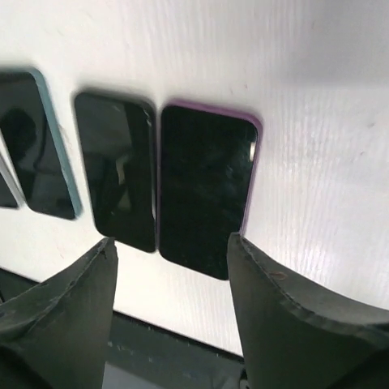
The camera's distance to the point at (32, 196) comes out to 359 mm.
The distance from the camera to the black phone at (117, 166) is 286 mm.
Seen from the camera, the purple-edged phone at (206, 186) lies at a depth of 260 mm.
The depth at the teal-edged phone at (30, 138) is 313 mm.
